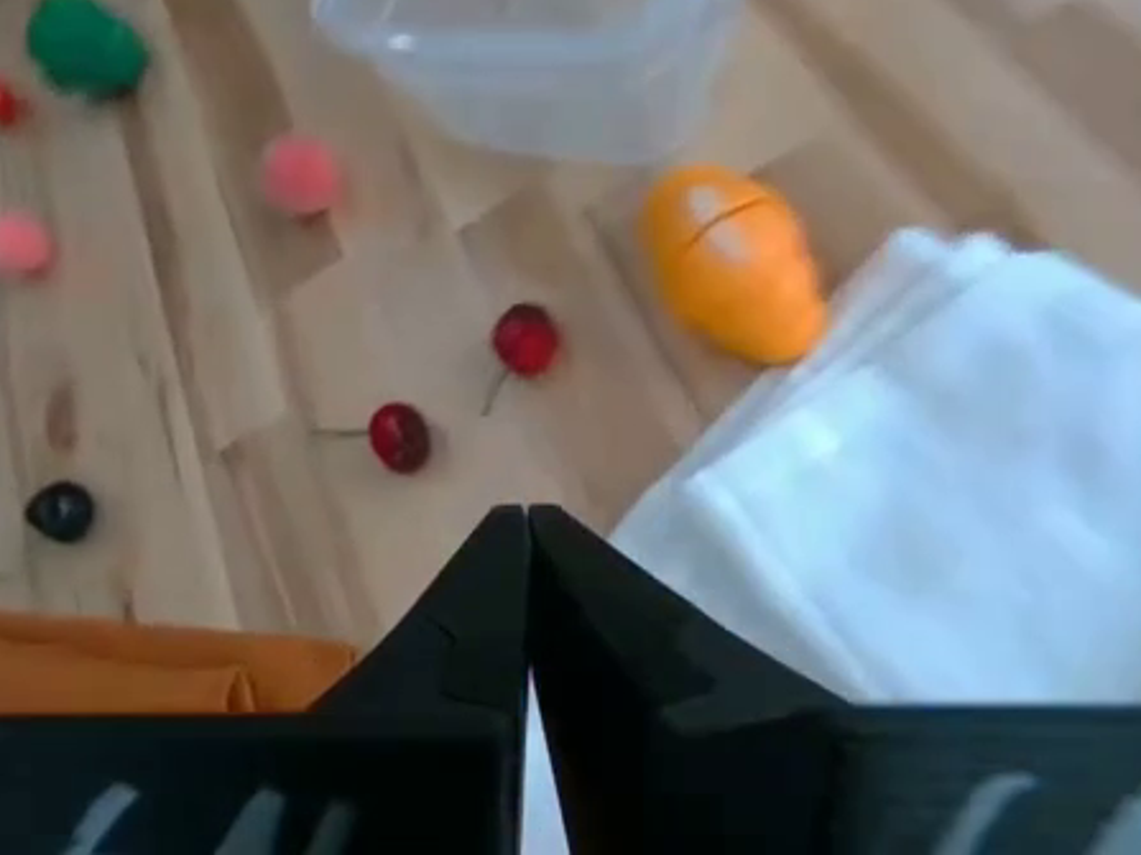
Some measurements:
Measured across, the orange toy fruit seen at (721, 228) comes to 42 millimeters.
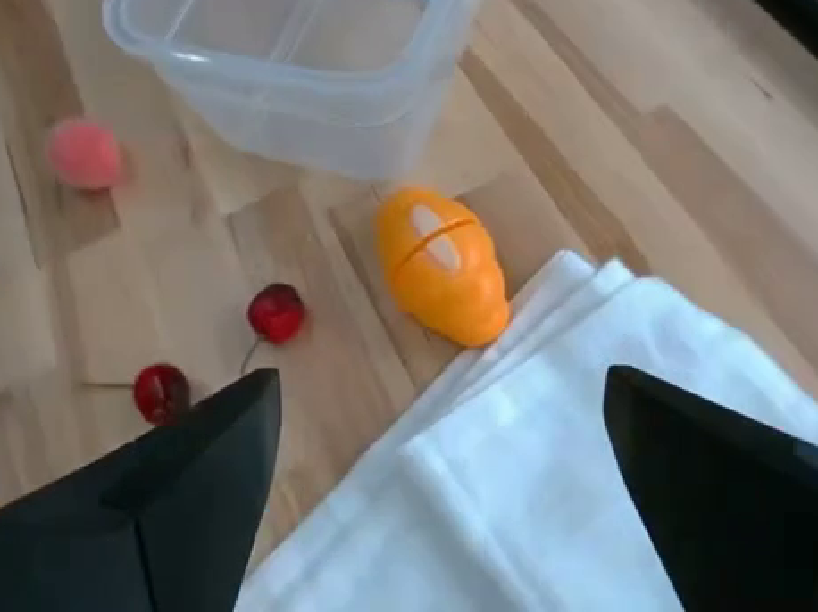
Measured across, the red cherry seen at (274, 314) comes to 23 millimeters.
